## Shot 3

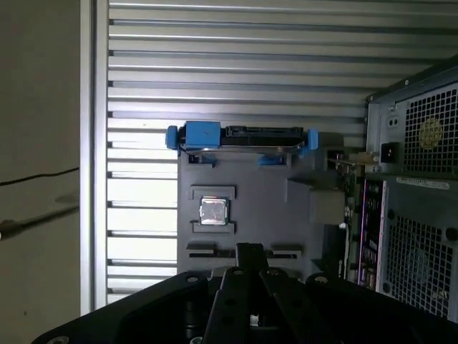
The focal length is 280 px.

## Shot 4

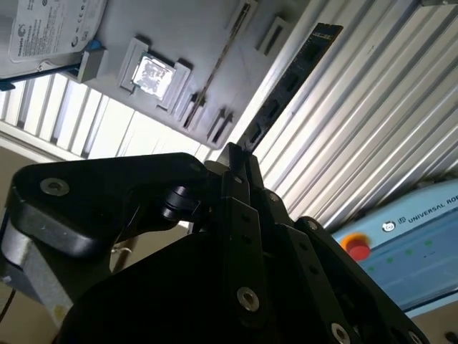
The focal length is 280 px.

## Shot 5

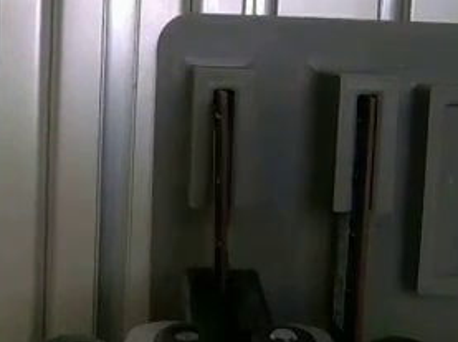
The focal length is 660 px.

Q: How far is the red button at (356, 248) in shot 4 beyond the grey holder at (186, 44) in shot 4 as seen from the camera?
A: Looks like 7.6 cm.
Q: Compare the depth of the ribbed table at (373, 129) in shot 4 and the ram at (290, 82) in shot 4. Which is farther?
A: The ribbed table, I'd say.
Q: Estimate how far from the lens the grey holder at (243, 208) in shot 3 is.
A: About 36.8 cm.
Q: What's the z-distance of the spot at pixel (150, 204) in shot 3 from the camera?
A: Roughly 37.7 cm.
